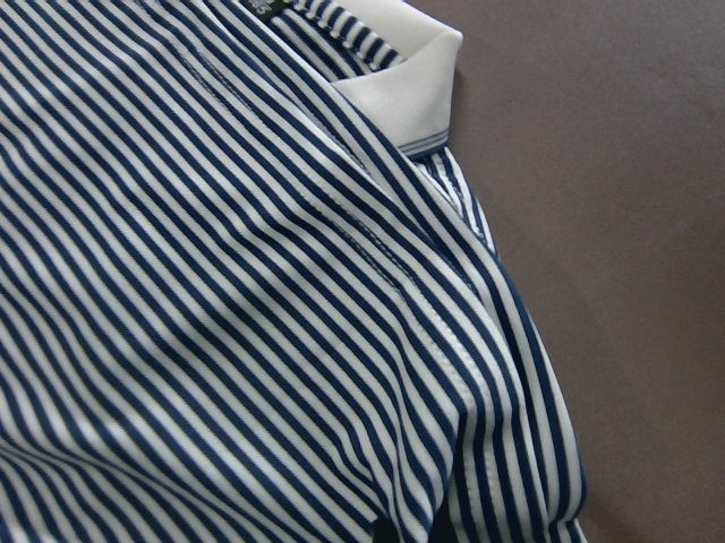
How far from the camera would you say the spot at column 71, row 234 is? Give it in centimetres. 19.1 cm
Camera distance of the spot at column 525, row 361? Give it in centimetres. 16.0 cm
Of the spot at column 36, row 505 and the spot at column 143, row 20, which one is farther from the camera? the spot at column 143, row 20
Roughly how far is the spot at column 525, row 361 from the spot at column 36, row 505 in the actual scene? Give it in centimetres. 16.3 cm
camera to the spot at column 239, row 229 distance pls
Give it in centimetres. 18.1 cm
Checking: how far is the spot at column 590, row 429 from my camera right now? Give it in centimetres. 17.2 cm
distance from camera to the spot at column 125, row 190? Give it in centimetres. 19.4 cm
